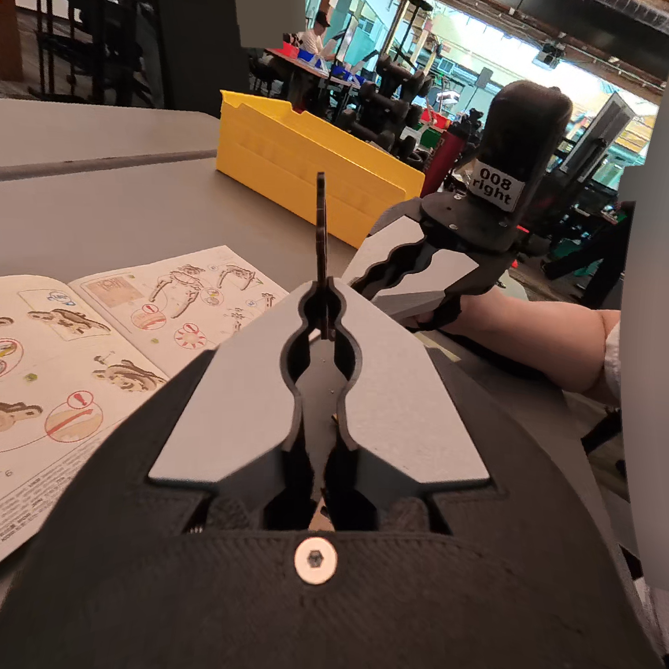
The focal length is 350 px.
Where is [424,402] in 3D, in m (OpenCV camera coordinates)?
(0.020, 0.015, 0.081)

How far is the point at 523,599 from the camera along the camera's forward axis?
0.161 feet

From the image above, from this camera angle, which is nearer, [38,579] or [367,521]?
[38,579]

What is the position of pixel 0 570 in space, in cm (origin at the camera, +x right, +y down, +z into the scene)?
(-12.3, 8.6, 13.3)

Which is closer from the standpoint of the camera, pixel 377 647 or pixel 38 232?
pixel 377 647

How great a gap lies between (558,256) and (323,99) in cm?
342.0

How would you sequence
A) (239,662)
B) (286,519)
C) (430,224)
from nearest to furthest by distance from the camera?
(239,662) < (286,519) < (430,224)

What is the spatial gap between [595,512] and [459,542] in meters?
0.325

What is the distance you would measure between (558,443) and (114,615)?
389 millimetres

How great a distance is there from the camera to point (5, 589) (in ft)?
0.428

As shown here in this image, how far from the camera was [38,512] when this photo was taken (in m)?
0.140

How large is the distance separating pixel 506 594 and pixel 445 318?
211 millimetres

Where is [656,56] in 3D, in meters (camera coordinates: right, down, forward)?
(4.187, -3.632, 4.507)

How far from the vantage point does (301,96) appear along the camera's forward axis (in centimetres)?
398.0

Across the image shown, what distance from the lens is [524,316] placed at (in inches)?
14.77

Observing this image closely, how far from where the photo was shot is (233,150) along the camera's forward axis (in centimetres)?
48.3

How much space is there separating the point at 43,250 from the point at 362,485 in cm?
30.0

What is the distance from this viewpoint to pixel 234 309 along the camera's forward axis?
29.4 cm

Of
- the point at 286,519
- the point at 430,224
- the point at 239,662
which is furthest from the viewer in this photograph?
the point at 430,224

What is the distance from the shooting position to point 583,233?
163.68 inches

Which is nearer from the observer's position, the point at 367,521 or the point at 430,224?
the point at 367,521

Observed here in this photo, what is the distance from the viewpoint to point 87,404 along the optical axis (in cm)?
17.2

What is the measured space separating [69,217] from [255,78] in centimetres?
466.9
